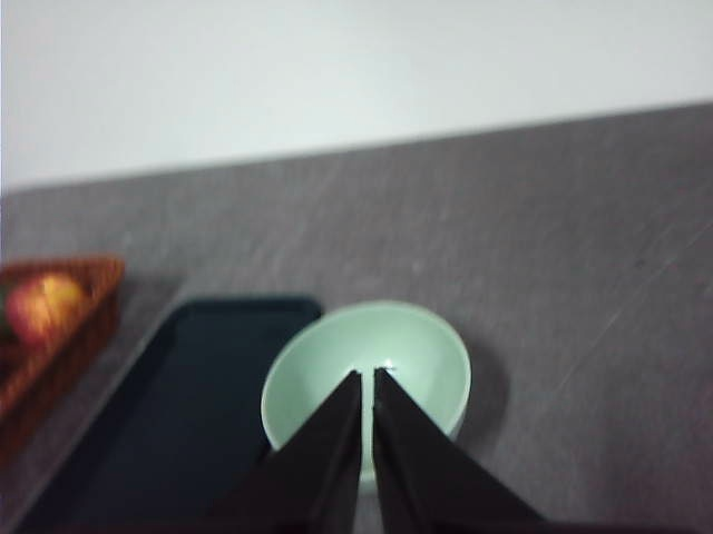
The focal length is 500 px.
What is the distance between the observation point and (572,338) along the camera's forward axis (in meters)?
0.375

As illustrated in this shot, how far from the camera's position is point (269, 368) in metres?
0.420

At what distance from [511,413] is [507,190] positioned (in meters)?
0.277

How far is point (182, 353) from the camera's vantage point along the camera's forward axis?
0.458 m

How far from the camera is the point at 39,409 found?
0.424 meters

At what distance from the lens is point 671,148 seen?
1.745 feet

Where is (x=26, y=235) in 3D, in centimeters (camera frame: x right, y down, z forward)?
(-50.4, -4.5, 75.1)

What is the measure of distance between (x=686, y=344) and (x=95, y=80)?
2.668 feet

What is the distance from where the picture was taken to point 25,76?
2.549 ft

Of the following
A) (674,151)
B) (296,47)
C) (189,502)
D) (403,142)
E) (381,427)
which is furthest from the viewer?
(403,142)

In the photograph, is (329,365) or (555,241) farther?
(555,241)

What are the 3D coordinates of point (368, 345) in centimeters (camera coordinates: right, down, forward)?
(0.2, 6.2, 38.9)

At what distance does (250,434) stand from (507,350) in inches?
7.93

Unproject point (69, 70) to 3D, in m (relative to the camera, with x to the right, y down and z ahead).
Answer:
(-0.441, -0.290, 0.752)

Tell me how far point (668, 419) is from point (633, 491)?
0.179ft

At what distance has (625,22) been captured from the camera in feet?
1.790

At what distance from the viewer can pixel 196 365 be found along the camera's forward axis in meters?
0.442

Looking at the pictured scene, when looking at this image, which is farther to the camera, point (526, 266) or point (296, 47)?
point (296, 47)

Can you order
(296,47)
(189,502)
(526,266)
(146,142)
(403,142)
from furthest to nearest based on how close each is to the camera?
(146,142) > (403,142) > (296,47) > (526,266) > (189,502)

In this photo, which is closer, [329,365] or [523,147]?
[329,365]

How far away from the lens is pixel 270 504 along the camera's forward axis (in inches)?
2.77

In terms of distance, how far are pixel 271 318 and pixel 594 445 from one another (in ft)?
0.932

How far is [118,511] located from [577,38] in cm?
62.7
